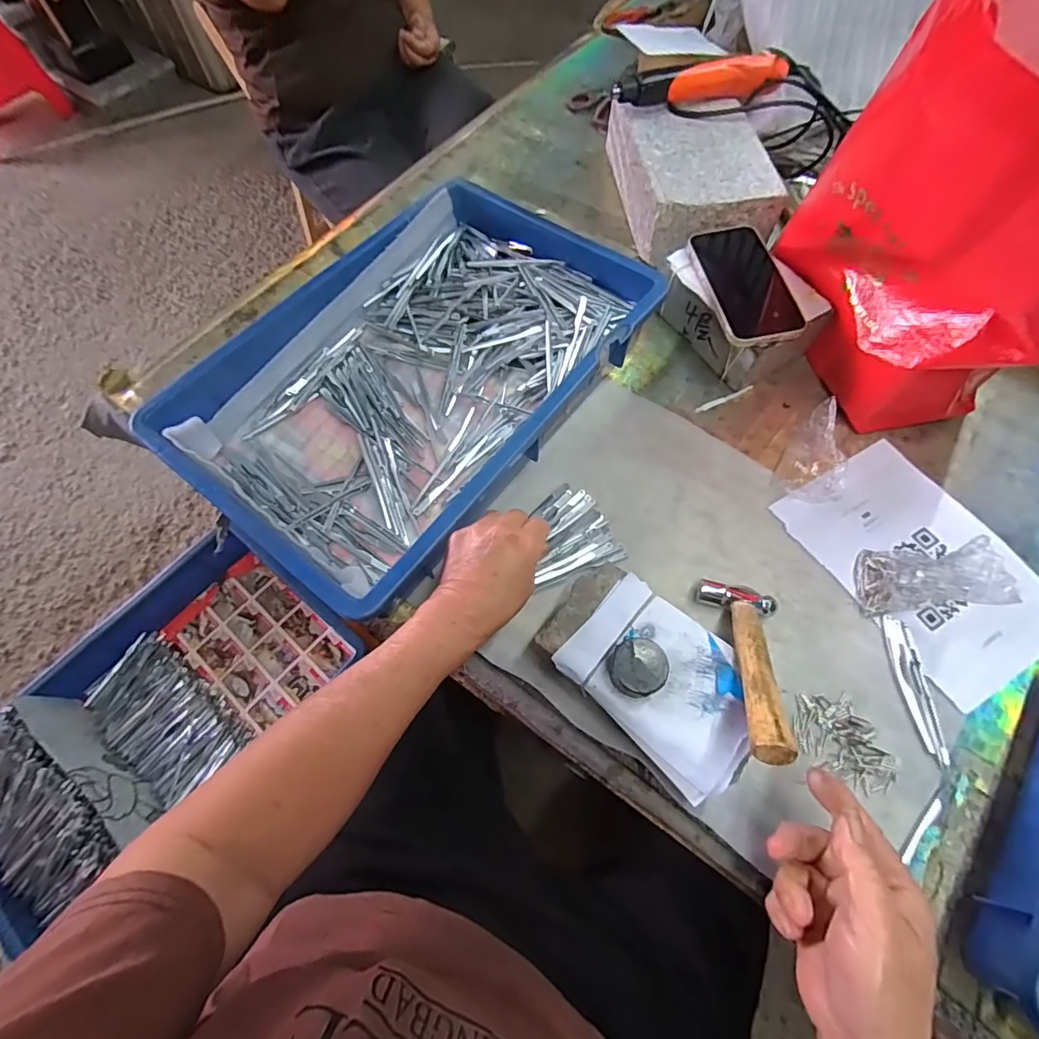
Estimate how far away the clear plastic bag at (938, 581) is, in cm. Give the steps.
Edges: (855, 593), (1014, 578)
Actual span across the view ≈ 12.9 cm
Span in pixels = √((1014 - 855)² + (593 - 578)²) = 160 px
Focal length ≈ 510 px
Depth = focal length · actual span / span in pixels = 510 · 12.9 / 160 = 41.1 cm
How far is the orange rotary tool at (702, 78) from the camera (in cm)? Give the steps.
Edges: (611, 93), (790, 71)
Actual span across the view ≈ 21.2 cm
Span in pixels = √((790 - 611)² + (93 - 71)²) = 180 px
Depth = focal length · actual span / span in pixels = 510 · 21.2 / 180 = 60.1 cm
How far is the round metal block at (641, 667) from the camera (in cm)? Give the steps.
Edges: (606, 667), (669, 667)
Actual span across the view ≈ 4.5 cm
Span in pixels = 669 - 606 = 63 px
Depth = focal length · actual span / span in pixels = 510 · 4.5 / 63 = 36.4 cm
